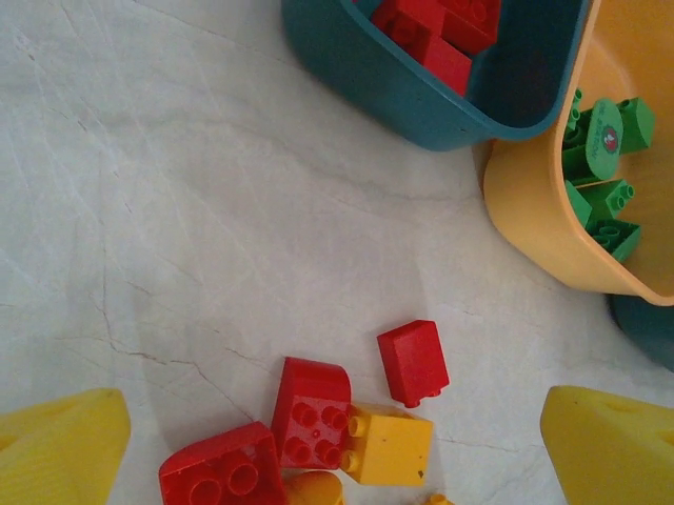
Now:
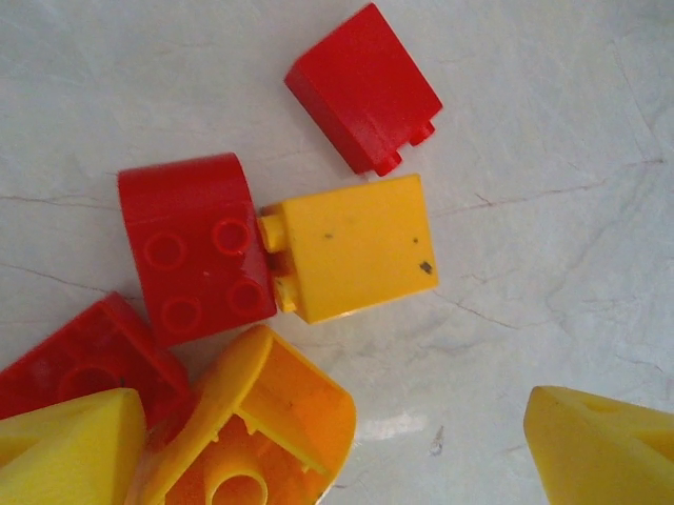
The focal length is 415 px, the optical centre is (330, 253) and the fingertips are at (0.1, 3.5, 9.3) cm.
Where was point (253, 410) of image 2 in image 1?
out of view
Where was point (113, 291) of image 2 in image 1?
[258, 421]
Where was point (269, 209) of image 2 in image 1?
[359, 411]
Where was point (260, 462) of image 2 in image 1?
out of view
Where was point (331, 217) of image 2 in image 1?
[389, 430]
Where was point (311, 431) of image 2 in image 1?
out of view
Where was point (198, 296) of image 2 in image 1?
[308, 445]
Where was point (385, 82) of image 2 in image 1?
[427, 362]
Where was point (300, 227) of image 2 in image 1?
[374, 430]
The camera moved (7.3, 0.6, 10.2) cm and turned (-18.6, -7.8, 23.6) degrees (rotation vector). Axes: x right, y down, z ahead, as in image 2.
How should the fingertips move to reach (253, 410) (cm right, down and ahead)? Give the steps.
In image 1: out of view, so can't triangulate
Depth by eye: about 8.9 cm
Right of the camera = (x - centre x) * depth / focal length = (253 - 330) * 8.9 / 415 = -1.7 cm
Down from the camera = (y - centre y) * depth / focal length = (410 - 253) * 8.9 / 415 = 3.4 cm
Offset = (right, down, depth) - fingertips = (-1.7, 3.4, 8.9) - (0.1, 3.5, 9.3) = (-1.8, -0.1, -0.4) cm
Between the fingers? yes
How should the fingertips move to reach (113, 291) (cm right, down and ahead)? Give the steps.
In image 1: (258, 421)
Lens distortion: small
Without the rotation = (258, 421) rotated by (18.6, 7.8, -23.6) degrees = (358, 283)
Shift in x = 358 - 113 = 245 px
Pixels from centre = 358 - 330 = 28 px
Depth = (focal length * move right - pixels from centre * move ahead) / shift = (415 * 7.3 - 28 * 10.2) / 245 = (3029.5 - 285.6) / 245 = 2743.9 / 245 = 11.2 cm
Right of the camera = (x - centre x) * depth / focal length = (113 - 330) * 11.2 / 415 = -5.9 cm
Down from the camera = (y - centre y) * depth / focal length = (291 - 253) * 11.2 / 415 = 1.0 cm
Offset = (right, down, depth) - fingertips = (-5.9, 1.0, 11.2) - (0.1, 3.5, 9.3) = (-6.0, -2.5, 1.9) cm
Between the fingers? no
